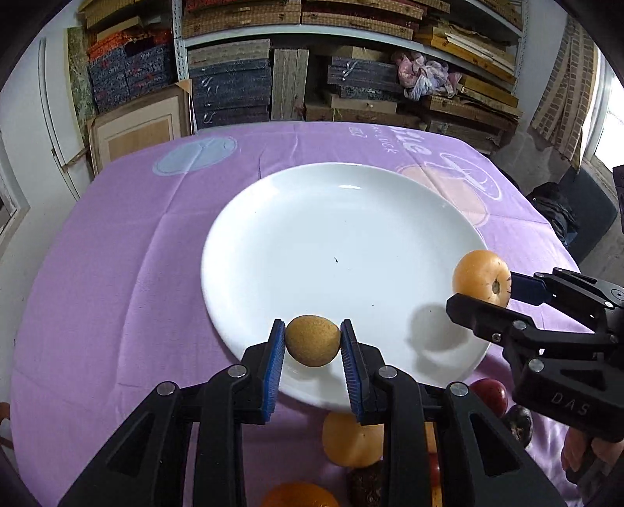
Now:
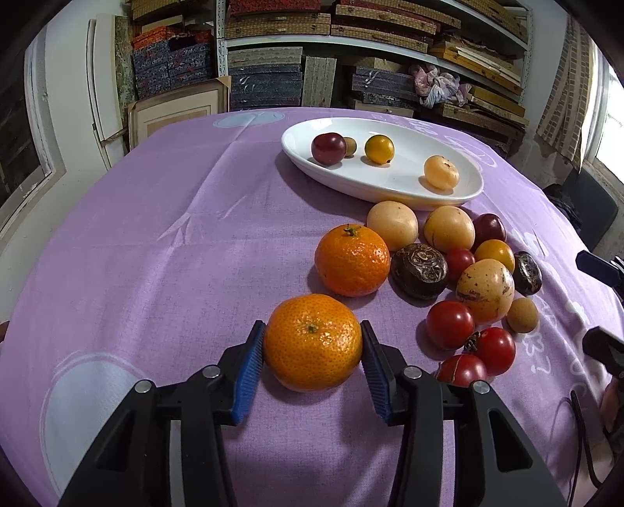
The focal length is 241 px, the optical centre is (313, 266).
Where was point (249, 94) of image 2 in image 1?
[213, 97]
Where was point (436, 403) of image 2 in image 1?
on the gripper
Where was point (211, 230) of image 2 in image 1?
hidden
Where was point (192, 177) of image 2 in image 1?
[116, 298]
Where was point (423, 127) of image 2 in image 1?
[413, 142]
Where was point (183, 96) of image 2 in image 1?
[142, 106]
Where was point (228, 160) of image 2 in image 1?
[154, 263]
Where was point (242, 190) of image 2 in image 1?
[168, 342]
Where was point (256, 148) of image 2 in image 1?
[188, 230]
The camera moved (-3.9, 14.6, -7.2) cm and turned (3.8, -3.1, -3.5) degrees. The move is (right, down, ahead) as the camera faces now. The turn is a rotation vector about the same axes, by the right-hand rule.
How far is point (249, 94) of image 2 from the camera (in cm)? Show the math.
In image 1: (213, 97)
Lens distortion: too large to triangulate
Depth by eye ≈ 103.5 cm
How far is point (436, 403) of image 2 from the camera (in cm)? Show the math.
In image 1: it moves with the camera, so can't triangulate
Depth by eye ≈ 5.9 cm
